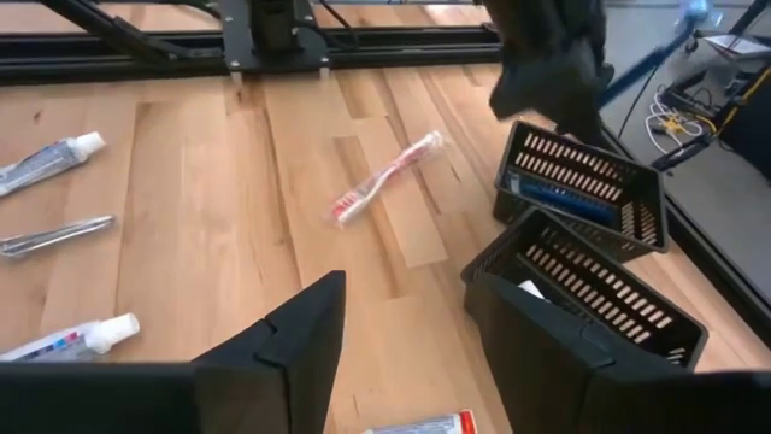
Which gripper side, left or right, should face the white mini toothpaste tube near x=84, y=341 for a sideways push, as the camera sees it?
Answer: left
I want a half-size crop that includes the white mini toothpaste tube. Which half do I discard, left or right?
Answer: right
